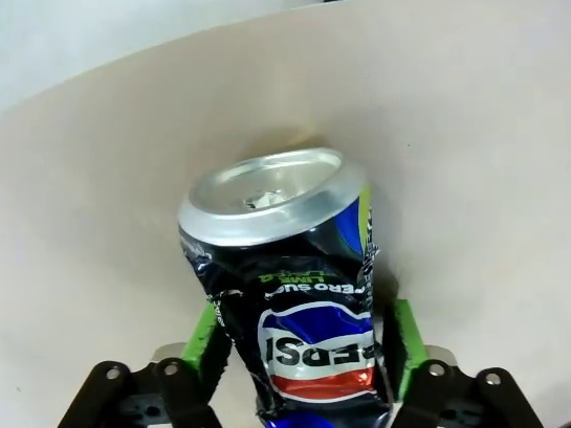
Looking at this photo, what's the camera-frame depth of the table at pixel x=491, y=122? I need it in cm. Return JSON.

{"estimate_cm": 11.8}

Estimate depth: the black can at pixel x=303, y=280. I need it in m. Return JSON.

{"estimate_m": 0.098}

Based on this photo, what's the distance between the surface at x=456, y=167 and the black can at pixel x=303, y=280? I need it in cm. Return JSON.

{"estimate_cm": 7.1}

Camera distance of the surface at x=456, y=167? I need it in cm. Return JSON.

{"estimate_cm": 12.6}

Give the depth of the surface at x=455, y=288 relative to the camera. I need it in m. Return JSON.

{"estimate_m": 0.149}

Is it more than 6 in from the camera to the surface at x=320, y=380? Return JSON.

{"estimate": false}

